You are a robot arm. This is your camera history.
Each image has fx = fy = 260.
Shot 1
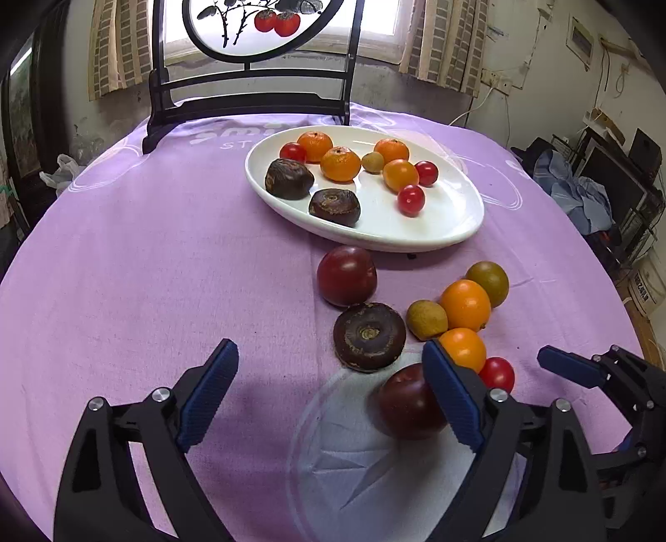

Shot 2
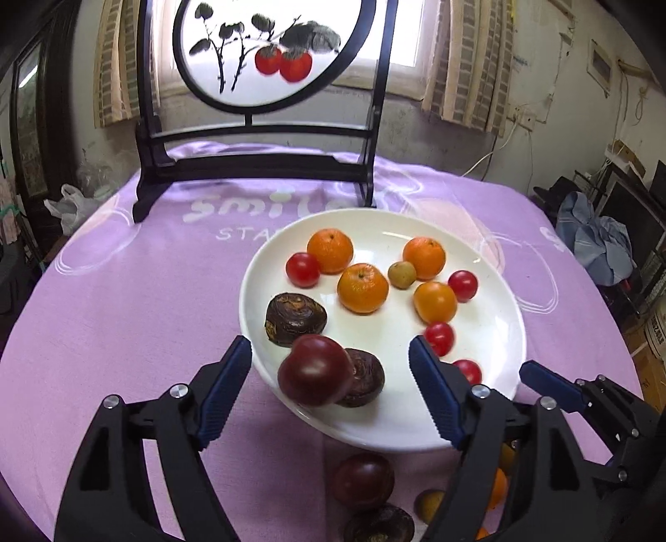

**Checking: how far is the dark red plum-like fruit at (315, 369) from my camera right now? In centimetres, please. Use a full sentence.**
From where the picture was taken, the dark red plum-like fruit at (315, 369) is about 12 cm away.

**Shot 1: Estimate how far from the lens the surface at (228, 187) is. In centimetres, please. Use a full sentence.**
The distance between the lens and the surface at (228, 187) is 25 cm.

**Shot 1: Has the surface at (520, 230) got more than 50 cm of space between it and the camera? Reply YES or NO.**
NO

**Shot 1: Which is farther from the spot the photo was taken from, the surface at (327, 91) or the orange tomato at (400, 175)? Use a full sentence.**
Ranking the surface at (327, 91) and the orange tomato at (400, 175) by depth, the farther comes out as the surface at (327, 91).

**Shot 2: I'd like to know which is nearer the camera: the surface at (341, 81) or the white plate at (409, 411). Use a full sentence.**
Weighing the surface at (341, 81) against the white plate at (409, 411) for camera distance, the nearer is the white plate at (409, 411).

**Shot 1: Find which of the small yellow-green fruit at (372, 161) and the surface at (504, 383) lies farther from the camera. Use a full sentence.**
Of the small yellow-green fruit at (372, 161) and the surface at (504, 383), the more remote from the camera is the small yellow-green fruit at (372, 161).

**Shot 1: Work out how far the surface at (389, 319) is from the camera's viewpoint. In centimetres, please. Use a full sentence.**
From where the picture was taken, the surface at (389, 319) is about 14 cm away.

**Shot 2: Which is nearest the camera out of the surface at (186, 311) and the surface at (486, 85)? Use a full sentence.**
Checking the surface at (186, 311) against the surface at (486, 85), the one with less depth is the surface at (186, 311).

